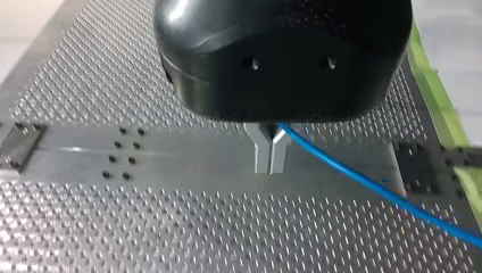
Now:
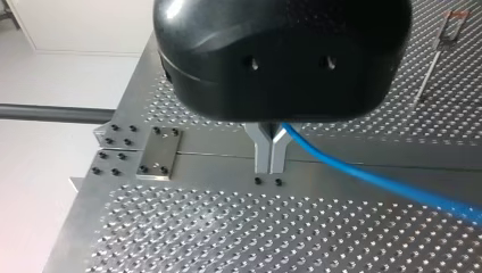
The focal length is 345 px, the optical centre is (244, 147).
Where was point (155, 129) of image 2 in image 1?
[16, 124]
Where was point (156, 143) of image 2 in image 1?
[14, 138]
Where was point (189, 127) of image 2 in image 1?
[53, 122]
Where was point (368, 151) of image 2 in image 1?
[223, 147]
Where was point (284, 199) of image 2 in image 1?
[127, 194]
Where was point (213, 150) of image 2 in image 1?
[71, 145]
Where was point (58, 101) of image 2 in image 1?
out of view
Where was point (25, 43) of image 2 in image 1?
out of view
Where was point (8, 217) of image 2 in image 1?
out of view
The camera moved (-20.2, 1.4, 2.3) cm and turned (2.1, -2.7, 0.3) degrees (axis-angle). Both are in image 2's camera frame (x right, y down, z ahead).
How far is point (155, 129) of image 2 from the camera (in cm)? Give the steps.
Same point in image 1: (16, 124)
Lens distortion: small
Corrected for the turn = (16, 124) rotated by (-2.1, 2.7, -0.3) degrees = (39, 138)
Parallax in x = 39 − 155 = -116 px
Pixels from centre = 39 − 244 = -205 px
Depth = (focal length × move right − pixels from centre × move ahead) ÷ parallax = (345 × (-20.2) − (-205) × 2.3) ÷ (-116) = (-6969 − (-471.5)) ÷ (-116) = -6497.5 ÷ (-116) = 56.0 cm
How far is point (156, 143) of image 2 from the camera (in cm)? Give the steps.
Same point in image 1: (14, 138)
Lens distortion: small
Corrected for the turn = (14, 138) rotated by (-2.1, 2.7, -0.3) degrees = (37, 152)
Parallax in x = 37 − 156 = -119 px
Pixels from centre = 37 − 244 = -207 px
Depth = (focal length × move right − pixels from centre × move ahead) ÷ parallax = (345 × (-20.2) − (-207) × 2.3) ÷ (-119) = (-6969 − (-476.1)) ÷ (-119) = -6492.9 ÷ (-119) = 54.6 cm
